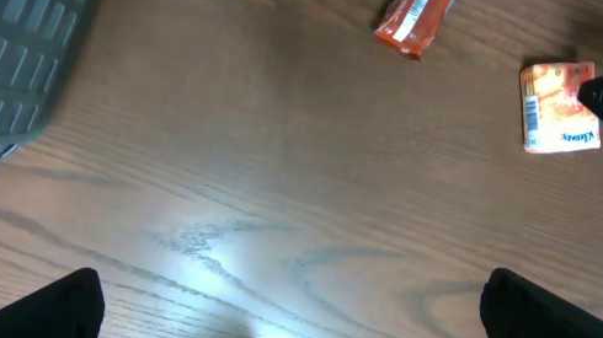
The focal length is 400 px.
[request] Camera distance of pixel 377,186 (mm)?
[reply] About 360 millimeters
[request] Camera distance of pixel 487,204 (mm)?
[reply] About 370 millimeters
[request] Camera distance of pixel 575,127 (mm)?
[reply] About 341 millimeters
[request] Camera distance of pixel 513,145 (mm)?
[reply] About 368 millimeters
